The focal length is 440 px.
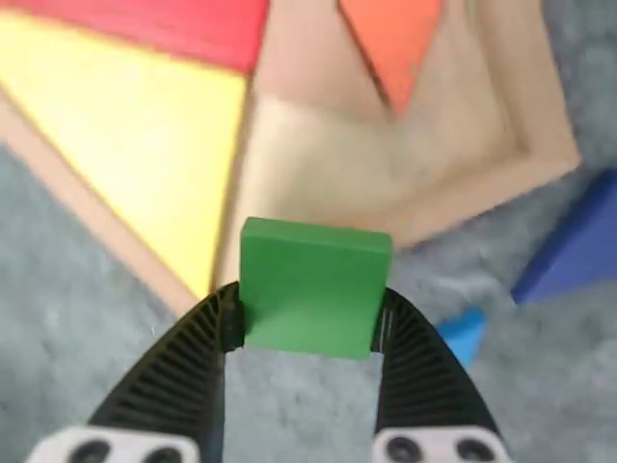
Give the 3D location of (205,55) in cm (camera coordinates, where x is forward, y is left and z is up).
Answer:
(9.8, 2.2, 3.8)

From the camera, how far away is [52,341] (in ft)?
0.562

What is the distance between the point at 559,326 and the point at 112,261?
0.155 metres

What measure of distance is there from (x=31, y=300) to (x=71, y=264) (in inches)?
1.17

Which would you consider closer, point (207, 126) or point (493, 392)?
point (207, 126)

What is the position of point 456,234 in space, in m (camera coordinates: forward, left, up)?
(0.134, -0.047, -0.002)

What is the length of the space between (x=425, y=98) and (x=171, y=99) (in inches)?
2.48

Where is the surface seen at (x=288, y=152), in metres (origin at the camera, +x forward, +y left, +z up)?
(0.119, 0.004, 0.020)

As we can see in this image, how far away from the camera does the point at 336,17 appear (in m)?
0.094

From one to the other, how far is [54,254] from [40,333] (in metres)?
0.044

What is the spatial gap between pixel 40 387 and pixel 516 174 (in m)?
0.195

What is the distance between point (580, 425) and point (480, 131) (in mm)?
149

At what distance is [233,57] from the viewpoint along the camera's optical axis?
3.84 inches

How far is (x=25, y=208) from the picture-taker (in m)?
0.136

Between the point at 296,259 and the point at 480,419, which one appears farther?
the point at 296,259

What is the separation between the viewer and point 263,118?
0.115 m

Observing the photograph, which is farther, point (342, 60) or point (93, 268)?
point (93, 268)

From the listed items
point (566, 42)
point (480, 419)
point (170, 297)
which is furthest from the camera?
point (170, 297)

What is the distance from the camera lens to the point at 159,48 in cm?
9.9

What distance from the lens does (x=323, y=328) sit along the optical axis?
119mm

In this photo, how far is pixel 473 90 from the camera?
0.358ft

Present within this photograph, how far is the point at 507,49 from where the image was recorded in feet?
0.324

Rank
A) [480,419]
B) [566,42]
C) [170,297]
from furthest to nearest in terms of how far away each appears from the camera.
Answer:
[170,297] → [566,42] → [480,419]
